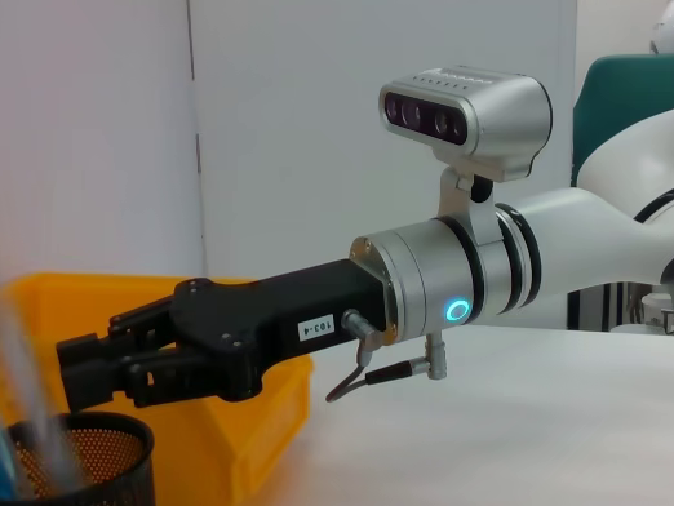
what depth is the spot at pixel column 256, row 482 at
Answer in centimetres. Tell me briefly.
Answer:
Close to 45.6 cm.
Depth to the spot at pixel column 520, row 17, please. Answer in centimetres. Tell me briefly.
Answer:
Close to 76.7 cm.
Hey, which is nearer the camera, the spot at pixel column 581, row 196 or the spot at pixel column 187, row 9? Tell me briefly.
Answer:
The spot at pixel column 581, row 196 is closest.
How far does the spot at pixel column 413, row 41 lie from the point of view of this shot, in centimetres? Tell me briefly.
Answer:
I'd estimate 79.4 cm.
Estimate the camera's range to the spot at pixel column 408, row 350. Answer in centimetres. Tell me briefly.
Answer:
76.1 cm.
Report the depth value at the spot at pixel column 536, row 0. Answer in centimetres. Tell me briefly.
Answer:
Depth: 76.0 cm.
